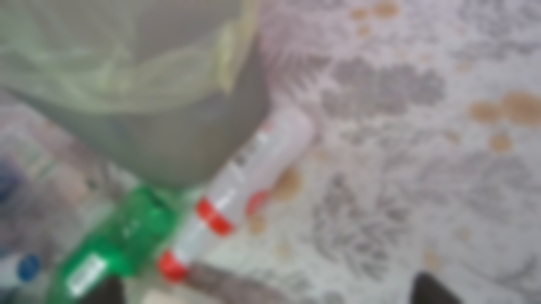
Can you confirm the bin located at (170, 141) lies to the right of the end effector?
No

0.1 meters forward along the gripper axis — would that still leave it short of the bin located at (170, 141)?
Yes

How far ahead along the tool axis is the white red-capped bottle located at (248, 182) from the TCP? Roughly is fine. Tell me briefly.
Something like 0.18 meters.

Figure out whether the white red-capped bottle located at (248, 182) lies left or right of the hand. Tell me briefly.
Left, as far as I can tell.

